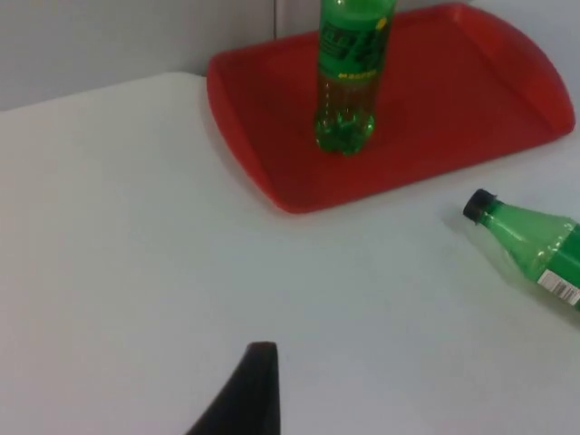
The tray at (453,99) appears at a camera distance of 639mm.
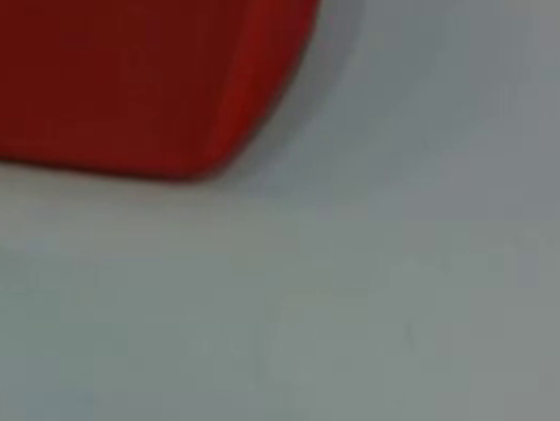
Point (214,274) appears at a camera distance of 540mm.
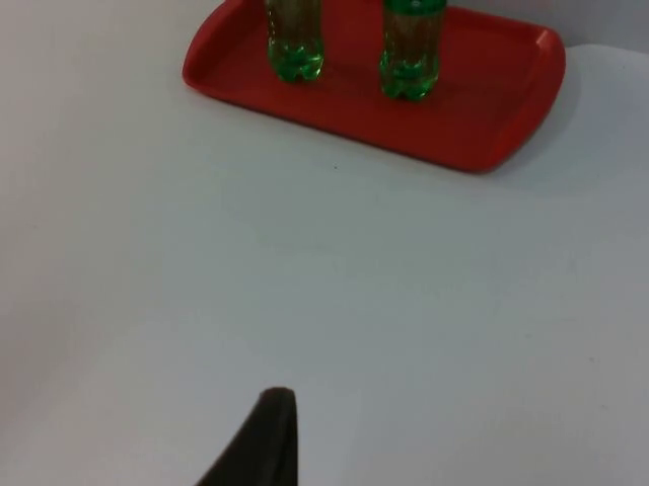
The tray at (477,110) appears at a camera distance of 622mm.
